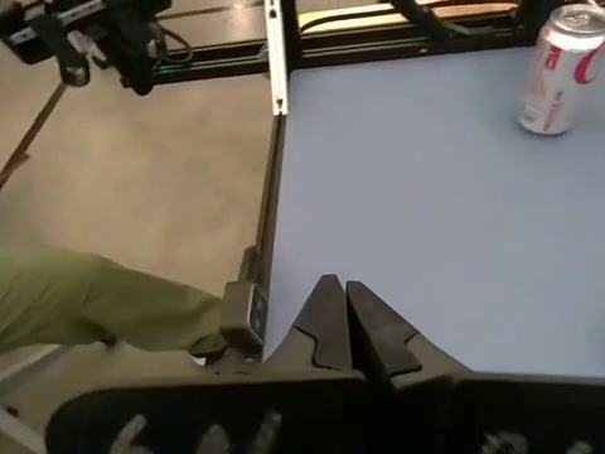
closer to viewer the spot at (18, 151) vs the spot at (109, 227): the spot at (109, 227)
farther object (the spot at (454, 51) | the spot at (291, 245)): the spot at (454, 51)
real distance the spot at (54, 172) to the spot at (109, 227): 598 mm
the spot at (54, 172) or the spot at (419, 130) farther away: the spot at (54, 172)
